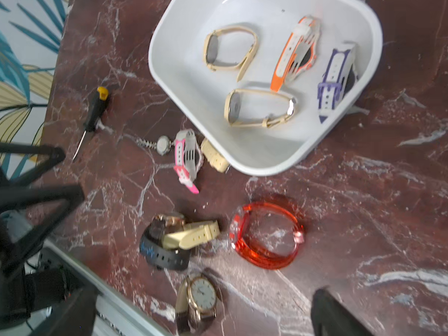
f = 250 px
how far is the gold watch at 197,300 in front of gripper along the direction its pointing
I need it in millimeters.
127 millimeters or so.

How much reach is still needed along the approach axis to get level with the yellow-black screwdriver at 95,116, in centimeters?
Around 39.9 centimeters to go.

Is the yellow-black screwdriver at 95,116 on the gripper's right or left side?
Confirmed: left.

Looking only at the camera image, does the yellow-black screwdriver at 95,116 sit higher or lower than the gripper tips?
In the camera image, the yellow-black screwdriver at 95,116 appears higher than the gripper tips.

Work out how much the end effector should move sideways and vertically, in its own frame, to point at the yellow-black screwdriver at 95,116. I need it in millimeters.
Shift 199 millimeters left and 58 millimeters down.

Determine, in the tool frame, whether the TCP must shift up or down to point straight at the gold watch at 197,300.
You'd move down.

